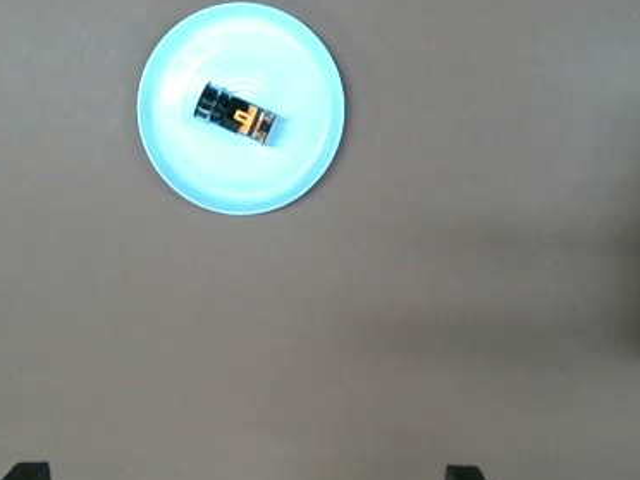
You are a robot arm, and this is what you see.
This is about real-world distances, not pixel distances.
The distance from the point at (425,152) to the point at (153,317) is 301 mm.
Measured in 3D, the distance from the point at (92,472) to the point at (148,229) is 259 mm.
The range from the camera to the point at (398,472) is 659 mm.
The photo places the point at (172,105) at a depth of 600 mm.
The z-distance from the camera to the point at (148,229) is 626 mm.
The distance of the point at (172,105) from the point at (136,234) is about 126 mm.
